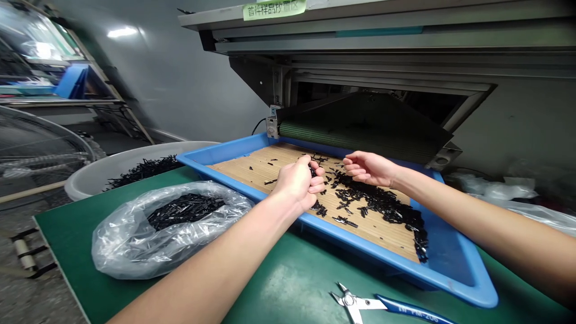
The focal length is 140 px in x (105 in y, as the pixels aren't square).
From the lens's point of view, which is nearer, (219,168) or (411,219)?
(411,219)

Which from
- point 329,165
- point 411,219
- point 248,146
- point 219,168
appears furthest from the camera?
point 248,146

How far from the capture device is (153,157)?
835mm

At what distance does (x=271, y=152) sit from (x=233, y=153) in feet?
0.393

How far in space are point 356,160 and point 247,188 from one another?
24.5 centimetres

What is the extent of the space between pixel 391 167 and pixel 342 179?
0.147m

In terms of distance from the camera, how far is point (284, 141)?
0.613 meters

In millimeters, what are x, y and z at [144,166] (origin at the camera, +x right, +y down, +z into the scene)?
(-692, 31, 802)

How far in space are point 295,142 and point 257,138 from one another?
0.155 m

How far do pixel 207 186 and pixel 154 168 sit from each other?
69.3 centimetres

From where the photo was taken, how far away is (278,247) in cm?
24.0

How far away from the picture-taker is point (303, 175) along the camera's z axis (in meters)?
0.203

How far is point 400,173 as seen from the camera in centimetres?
24.0

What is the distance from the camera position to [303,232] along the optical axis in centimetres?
24.3

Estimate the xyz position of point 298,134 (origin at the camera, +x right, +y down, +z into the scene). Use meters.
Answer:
(0.034, -0.113, 0.439)

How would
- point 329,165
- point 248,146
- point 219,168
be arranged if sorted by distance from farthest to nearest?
1. point 248,146
2. point 329,165
3. point 219,168

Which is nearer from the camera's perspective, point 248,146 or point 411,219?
point 411,219

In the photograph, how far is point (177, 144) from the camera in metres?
1.020

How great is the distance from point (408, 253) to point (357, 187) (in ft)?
0.581

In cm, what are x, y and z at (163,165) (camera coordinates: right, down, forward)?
(-60.6, 2.3, 80.0)

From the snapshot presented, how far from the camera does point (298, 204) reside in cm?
18.7

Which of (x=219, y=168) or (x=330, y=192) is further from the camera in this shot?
(x=219, y=168)

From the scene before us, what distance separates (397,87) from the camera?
16.53 inches
